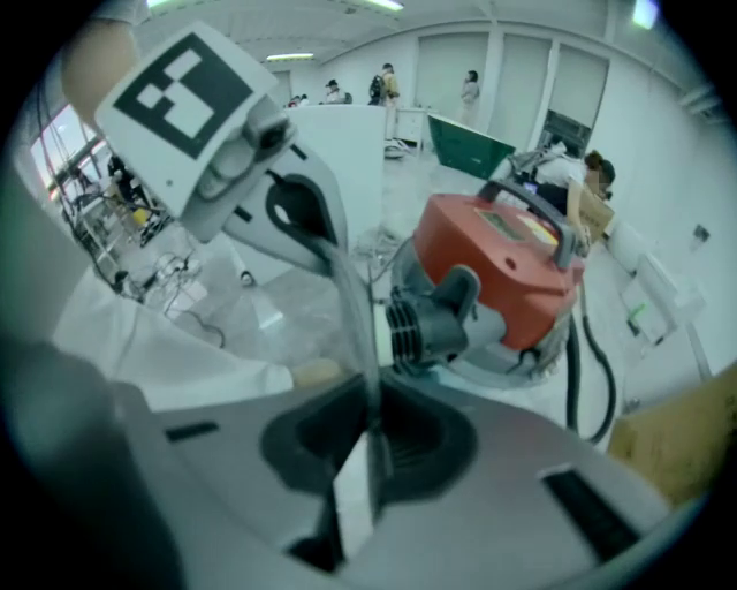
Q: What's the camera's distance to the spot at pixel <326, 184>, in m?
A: 0.13m.
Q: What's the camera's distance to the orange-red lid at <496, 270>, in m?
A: 0.11m.
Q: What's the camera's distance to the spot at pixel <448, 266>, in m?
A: 0.15m.
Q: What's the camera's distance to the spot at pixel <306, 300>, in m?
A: 0.63m.
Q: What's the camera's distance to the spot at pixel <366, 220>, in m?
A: 0.89m.
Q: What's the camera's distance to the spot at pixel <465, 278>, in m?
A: 0.11m.
